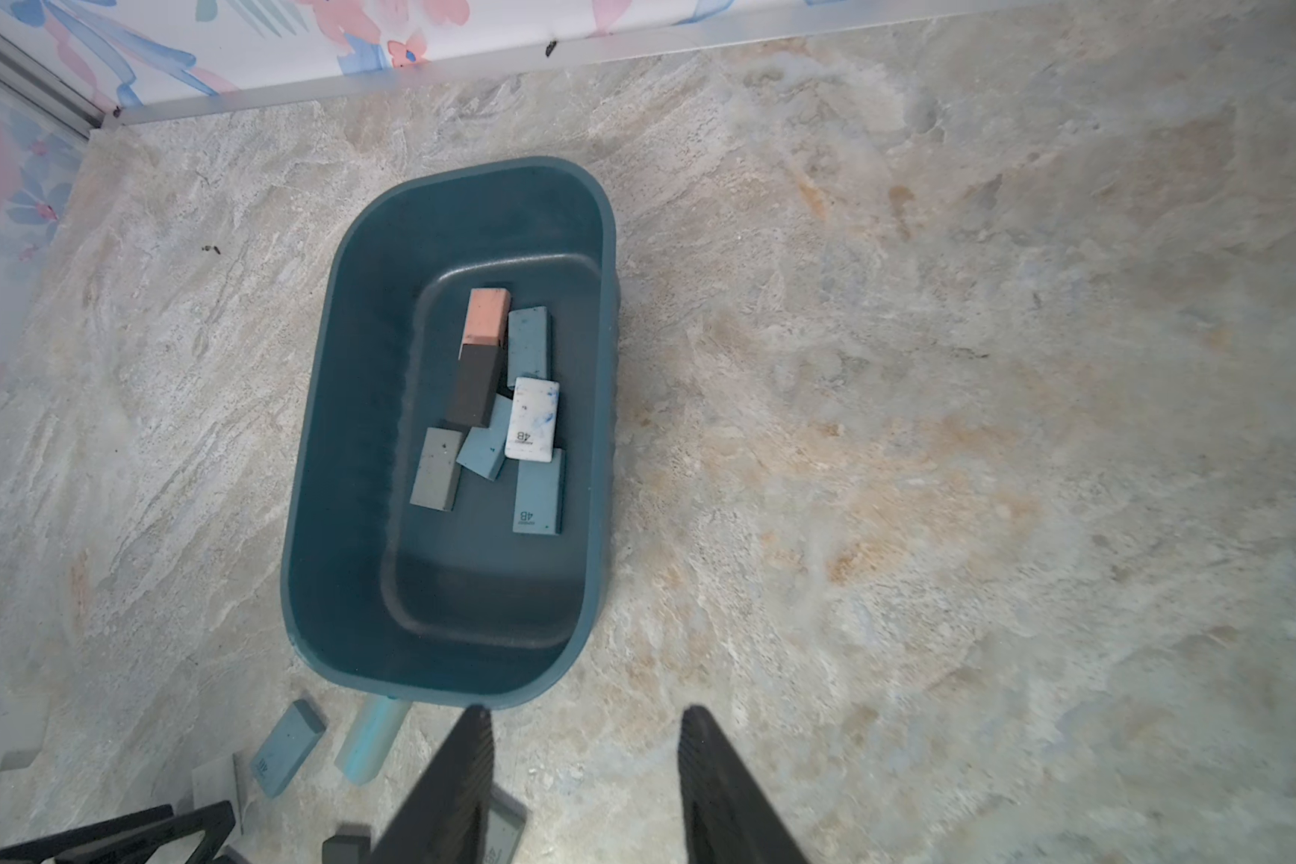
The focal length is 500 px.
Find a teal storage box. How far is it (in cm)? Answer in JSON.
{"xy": [435, 608], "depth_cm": 28.9}
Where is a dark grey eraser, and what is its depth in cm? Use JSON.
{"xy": [480, 365], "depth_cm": 29.1}
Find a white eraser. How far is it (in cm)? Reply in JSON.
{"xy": [534, 393], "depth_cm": 28.2}
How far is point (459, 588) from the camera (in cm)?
28.7
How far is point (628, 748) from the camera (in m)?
0.247
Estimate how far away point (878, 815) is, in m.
0.214
